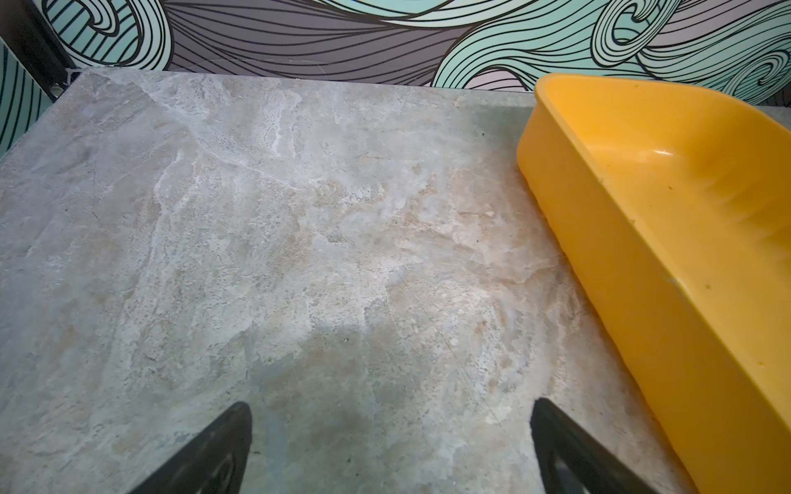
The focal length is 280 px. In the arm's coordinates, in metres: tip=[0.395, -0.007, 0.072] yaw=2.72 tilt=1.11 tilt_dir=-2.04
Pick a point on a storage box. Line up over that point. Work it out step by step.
Storage box: pixel (599, 257)
Spot straight below the gripper: (379, 431)
Gap right in the image ≈ 0.143 m
Gap up in the image ≈ 0.091 m
Image right, in the arm's axes = (cos(yaw), sin(yaw)) = (cos(2.72), sin(2.72)) = (-0.912, 0.409)
Image up, in the arm's axes = (-sin(yaw), cos(yaw)) = (-0.409, -0.912)
Move = gap right × image right + gap up × image up = 0.143 × (-0.912, 0.409) + 0.091 × (-0.409, -0.912) = (-0.168, -0.025) m
New position = tip + move = (0.395, -0.007) + (-0.168, -0.025) = (0.227, -0.032) m
Distance to move = √((-0.168)² + (-0.025)²) = 0.170 m
Already lined up (within 0.02 m)? 0.170 ≥ 0.02, so no
